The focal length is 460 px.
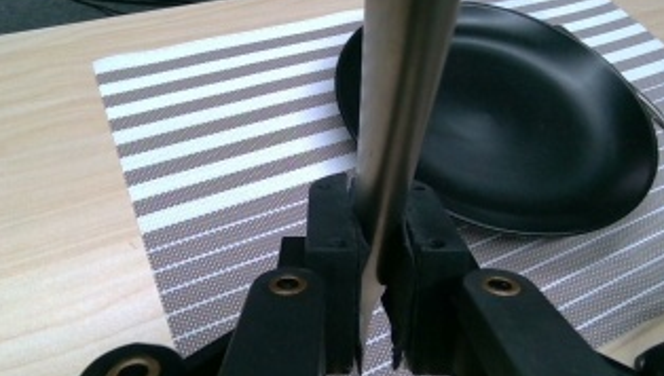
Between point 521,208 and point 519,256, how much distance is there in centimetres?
2.9

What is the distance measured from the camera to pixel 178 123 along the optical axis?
29.7 cm

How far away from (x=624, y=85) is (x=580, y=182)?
0.295ft

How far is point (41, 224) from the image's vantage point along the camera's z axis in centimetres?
24.7

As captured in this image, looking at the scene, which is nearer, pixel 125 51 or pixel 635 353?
pixel 635 353

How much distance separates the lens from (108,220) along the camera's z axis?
0.253 metres

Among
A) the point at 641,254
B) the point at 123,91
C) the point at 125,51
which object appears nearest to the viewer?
the point at 641,254

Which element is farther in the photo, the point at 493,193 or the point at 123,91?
the point at 123,91

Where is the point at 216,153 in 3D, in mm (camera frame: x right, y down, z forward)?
(-72, -22, 286)

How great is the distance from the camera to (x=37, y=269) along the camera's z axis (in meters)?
0.233

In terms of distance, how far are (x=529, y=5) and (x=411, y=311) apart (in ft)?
1.372

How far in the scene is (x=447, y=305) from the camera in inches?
3.16

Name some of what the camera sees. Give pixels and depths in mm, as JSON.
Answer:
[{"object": "table knife", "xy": [400, 98], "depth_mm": 64}]

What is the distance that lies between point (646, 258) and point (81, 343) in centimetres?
31.3

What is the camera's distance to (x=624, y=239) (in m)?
0.278

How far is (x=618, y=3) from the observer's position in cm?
43.3

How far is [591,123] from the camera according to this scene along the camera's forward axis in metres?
0.317

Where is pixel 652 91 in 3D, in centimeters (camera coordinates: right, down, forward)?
(25.4, -7.6, 36.2)
